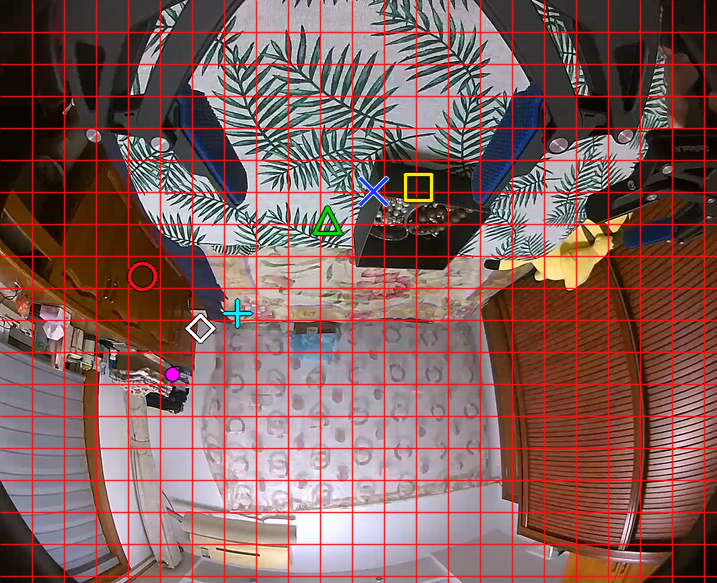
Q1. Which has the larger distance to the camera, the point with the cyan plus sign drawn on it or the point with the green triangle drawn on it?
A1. the point with the cyan plus sign drawn on it

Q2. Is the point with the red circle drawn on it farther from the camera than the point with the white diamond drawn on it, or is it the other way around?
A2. the point with the white diamond drawn on it

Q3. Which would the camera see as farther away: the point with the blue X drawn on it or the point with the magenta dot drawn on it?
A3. the point with the magenta dot drawn on it

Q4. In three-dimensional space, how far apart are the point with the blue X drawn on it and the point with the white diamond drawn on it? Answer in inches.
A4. 87.7 inches

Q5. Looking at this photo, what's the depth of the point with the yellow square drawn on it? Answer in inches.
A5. 10.3 inches

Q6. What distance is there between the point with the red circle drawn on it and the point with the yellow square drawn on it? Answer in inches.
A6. 62.5 inches

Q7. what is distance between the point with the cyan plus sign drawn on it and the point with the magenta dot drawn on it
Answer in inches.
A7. 34.7 inches

